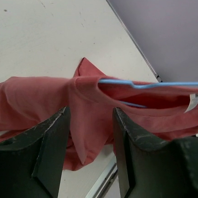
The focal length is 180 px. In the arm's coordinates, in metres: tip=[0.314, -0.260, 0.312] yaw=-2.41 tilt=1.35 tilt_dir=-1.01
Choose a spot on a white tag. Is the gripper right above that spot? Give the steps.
White tag: pixel (193, 101)
Where the gripper would land: (10, 143)
Gap right in the image ~ 0.161 m
Gap up in the image ~ 0.040 m
Image right, in the arm's axes = (cos(yaw), sin(yaw)) = (cos(-2.41), sin(-2.41)) = (-0.744, -0.668)
Image up, in the arm's axes = (-sin(yaw), cos(yaw)) = (0.668, -0.744)
Move = gap right * image right + gap up * image up = 0.161 * (-0.744, -0.668) + 0.040 * (0.668, -0.744) = (-0.093, -0.137) m
New position = tip + move = (0.314, -0.260) + (-0.093, -0.137) = (0.221, -0.397) m
Length of the move = sqrt((-0.093)**2 + (-0.137)**2) = 0.166 m
Lined up (within 0.02 m)? 0.166 >= 0.02, so no
